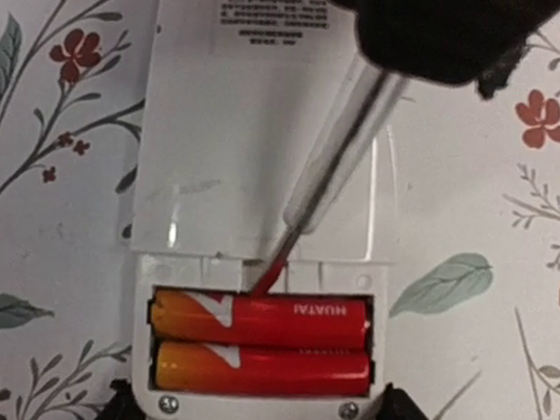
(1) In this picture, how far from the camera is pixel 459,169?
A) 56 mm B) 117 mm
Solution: B)
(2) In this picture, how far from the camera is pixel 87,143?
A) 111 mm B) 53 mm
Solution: A)
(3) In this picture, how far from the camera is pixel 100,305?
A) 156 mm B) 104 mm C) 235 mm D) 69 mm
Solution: B)
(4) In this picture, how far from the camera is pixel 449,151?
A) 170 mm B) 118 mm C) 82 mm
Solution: B)
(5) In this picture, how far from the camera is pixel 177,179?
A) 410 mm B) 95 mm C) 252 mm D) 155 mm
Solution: B)
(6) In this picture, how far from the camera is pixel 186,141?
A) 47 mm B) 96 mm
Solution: B)
